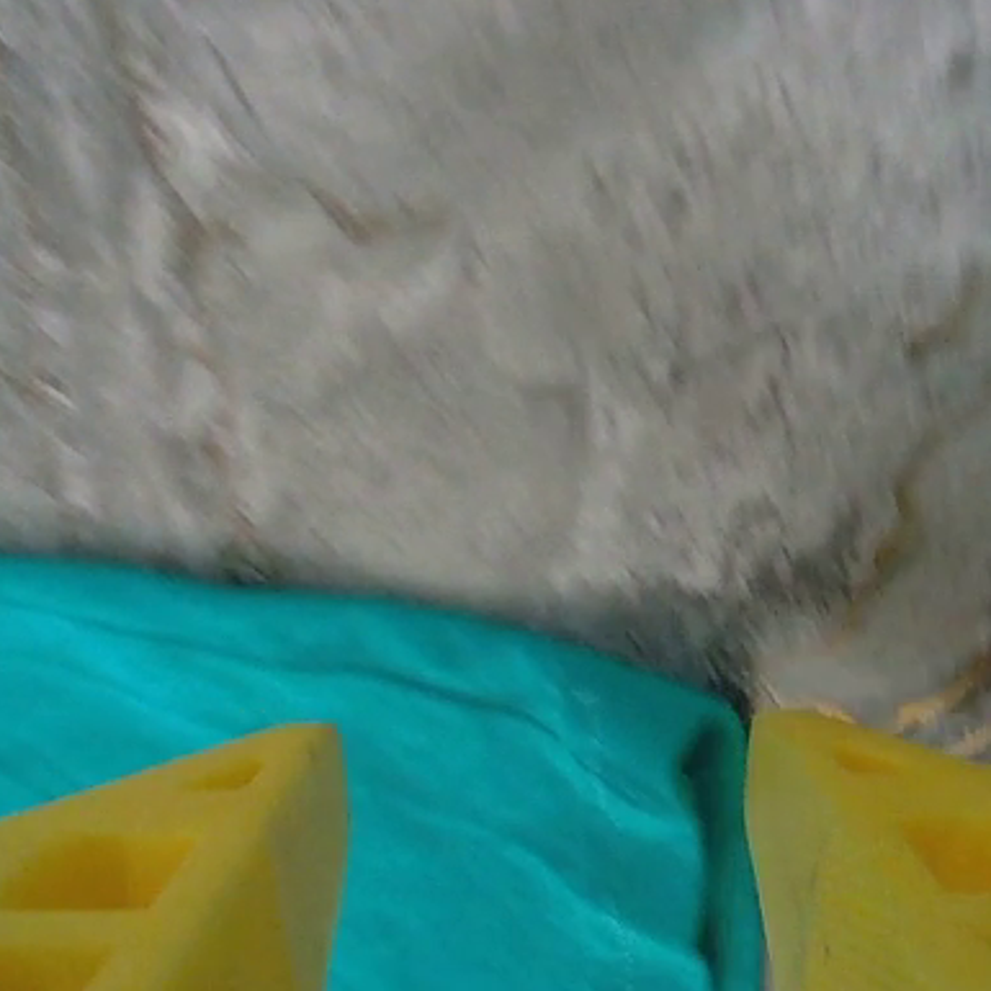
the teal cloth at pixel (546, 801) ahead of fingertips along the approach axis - 2 cm
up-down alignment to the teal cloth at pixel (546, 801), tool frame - down 3 cm
